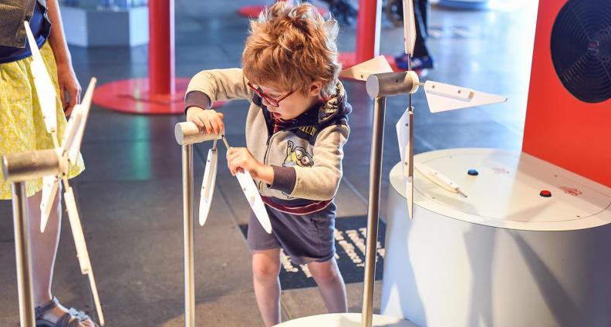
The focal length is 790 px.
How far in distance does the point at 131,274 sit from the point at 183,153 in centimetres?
171

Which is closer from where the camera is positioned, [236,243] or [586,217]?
[586,217]

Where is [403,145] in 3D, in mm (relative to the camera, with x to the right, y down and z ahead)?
(221, -41, 1771)

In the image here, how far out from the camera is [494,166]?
2.63 m

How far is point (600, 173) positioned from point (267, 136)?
1.09 metres

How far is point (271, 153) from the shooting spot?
2.22 m

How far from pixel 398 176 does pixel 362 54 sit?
167 inches

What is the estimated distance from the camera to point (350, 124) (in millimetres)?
5503

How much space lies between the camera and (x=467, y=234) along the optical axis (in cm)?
217

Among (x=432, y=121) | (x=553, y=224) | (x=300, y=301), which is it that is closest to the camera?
(x=553, y=224)

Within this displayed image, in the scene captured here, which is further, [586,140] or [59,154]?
[586,140]

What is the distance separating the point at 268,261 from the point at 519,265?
755 mm

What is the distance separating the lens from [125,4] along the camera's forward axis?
25.1 feet

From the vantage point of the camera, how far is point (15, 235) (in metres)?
1.41

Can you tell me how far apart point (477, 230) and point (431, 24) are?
763 centimetres

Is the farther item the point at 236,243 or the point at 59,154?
the point at 236,243

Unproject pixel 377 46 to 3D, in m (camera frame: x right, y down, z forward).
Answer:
(0.61, -0.98, 6.63)

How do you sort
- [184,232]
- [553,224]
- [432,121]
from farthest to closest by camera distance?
[432,121] → [553,224] → [184,232]

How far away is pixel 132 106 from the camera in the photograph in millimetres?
5652

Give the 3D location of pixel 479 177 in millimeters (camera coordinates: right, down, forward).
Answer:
(556, 46, 2521)

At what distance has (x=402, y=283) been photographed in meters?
2.38

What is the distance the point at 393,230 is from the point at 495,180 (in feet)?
1.27

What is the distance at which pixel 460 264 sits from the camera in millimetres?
2204
